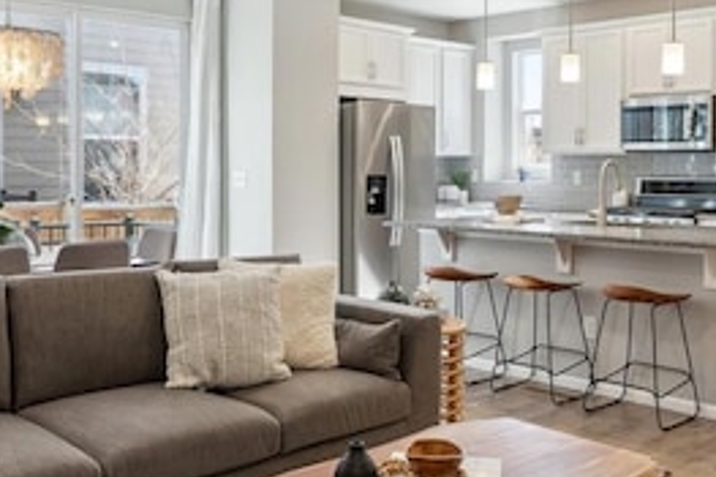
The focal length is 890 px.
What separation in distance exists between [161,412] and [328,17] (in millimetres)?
4337

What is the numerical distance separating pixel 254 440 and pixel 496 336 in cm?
276

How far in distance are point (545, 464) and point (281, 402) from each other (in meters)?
1.00

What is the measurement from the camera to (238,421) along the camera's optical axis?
2.95 m

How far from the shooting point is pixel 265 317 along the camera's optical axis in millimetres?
3357

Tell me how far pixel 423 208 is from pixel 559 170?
150cm

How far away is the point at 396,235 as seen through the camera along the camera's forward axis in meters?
6.86

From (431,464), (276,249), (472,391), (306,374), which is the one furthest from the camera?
(276,249)

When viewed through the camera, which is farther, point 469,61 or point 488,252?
point 469,61

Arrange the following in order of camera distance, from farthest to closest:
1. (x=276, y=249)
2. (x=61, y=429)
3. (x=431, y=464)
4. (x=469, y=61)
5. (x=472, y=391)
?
1. (x=469, y=61)
2. (x=276, y=249)
3. (x=472, y=391)
4. (x=61, y=429)
5. (x=431, y=464)

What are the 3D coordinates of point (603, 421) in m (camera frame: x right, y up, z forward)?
(1.20, -0.88, 4.43)

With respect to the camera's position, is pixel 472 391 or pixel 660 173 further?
pixel 660 173

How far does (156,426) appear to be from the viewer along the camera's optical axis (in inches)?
111

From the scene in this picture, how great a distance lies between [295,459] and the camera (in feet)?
10.3

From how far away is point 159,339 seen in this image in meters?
3.38

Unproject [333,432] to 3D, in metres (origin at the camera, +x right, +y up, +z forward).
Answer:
(-0.09, -0.67, 3.22)

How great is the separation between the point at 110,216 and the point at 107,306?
10.6 ft

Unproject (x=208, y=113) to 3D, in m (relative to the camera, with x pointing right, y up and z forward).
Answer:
(-1.12, 0.95, 6.59)

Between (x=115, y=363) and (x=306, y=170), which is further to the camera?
(x=306, y=170)

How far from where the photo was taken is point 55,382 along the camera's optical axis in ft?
10.3

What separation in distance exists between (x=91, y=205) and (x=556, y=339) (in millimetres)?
3302

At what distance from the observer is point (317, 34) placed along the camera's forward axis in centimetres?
657

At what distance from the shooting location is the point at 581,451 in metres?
2.62
